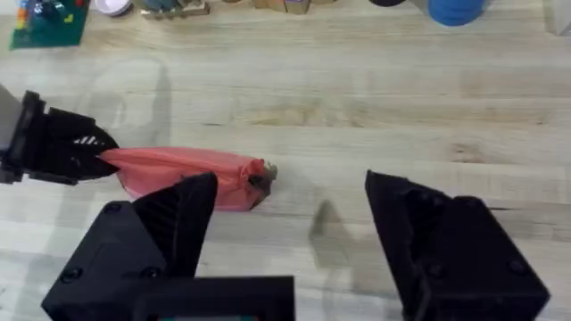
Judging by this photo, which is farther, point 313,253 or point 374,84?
point 374,84

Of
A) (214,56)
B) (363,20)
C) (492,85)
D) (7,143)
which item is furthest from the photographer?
(214,56)

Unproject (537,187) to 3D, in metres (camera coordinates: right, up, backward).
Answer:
(0.308, -0.040, -0.404)

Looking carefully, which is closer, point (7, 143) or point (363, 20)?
point (7, 143)

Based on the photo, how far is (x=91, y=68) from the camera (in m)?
0.601

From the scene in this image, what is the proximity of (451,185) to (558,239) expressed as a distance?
130 millimetres

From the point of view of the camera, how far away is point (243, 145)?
0.500 meters

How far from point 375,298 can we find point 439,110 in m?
0.266

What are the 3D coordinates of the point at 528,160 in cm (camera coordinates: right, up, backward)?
(30.3, -0.6, -41.3)

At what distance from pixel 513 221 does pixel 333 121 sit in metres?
0.261

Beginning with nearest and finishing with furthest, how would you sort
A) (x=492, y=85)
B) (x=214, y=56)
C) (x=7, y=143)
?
1. (x=7, y=143)
2. (x=492, y=85)
3. (x=214, y=56)

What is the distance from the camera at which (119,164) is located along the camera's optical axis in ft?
1.445

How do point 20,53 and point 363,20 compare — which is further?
point 20,53

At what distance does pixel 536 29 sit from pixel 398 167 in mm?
269

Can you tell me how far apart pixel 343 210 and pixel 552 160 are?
26.8 cm

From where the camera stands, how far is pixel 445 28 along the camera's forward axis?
18.73 inches

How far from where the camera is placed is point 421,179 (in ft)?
1.426

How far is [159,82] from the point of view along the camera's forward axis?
1.842 feet

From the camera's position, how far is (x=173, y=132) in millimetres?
532

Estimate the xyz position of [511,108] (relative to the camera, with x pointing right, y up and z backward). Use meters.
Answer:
(0.294, 0.063, -0.431)

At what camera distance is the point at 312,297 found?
1.411 ft

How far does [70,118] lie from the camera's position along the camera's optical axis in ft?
1.411

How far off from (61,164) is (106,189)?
0.427 feet
